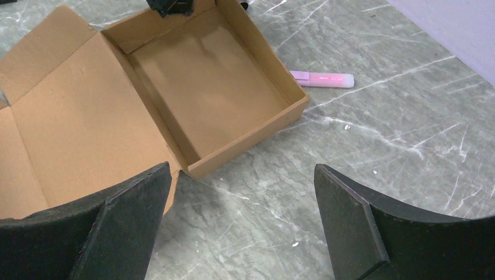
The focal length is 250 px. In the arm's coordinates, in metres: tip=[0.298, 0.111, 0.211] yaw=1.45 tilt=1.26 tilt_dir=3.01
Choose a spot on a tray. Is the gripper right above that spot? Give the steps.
Tray: pixel (211, 81)
Spot straight below the gripper: (244, 211)
Gap right in the image ≈ -0.055 m
Gap up in the image ≈ 0.200 m
Image right, in the arm's axes = (cos(yaw), sin(yaw)) = (cos(1.45), sin(1.45)) = (0.121, 0.993)
Image up, in the arm's axes = (-sin(yaw), cos(yaw)) = (-0.993, 0.121)
Move = gap right × image right + gap up × image up = -0.055 × (0.121, 0.993) + 0.200 × (-0.993, 0.121) = (-0.205, -0.030) m
New position = tip + move = (0.298, 0.111) + (-0.205, -0.030) = (0.093, 0.081) m
Length of the move = √((-0.205)² + (-0.030)²) = 0.207 m
Lined up (within 0.02 m)? 0.207 ≥ 0.02, so no
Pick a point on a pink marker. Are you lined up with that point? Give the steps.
Pink marker: pixel (323, 79)
Spot straight below the gripper: (244, 211)
Gap right in the image ≈ 0.123 m
Gap up in the image ≈ 0.200 m
Image right, in the arm's axes = (cos(yaw), sin(yaw)) = (cos(1.45), sin(1.45)) = (0.121, 0.993)
Image up, in the arm's axes = (-sin(yaw), cos(yaw)) = (-0.993, 0.121)
Move = gap right × image right + gap up × image up = 0.123 × (0.121, 0.993) + 0.200 × (-0.993, 0.121) = (-0.184, 0.146) m
New position = tip + move = (0.298, 0.111) + (-0.184, 0.146) = (0.114, 0.257) m
Length of the move = √((-0.184)² + 0.146²) = 0.235 m
Lined up (within 0.02 m)? 0.235 ≥ 0.02, so no
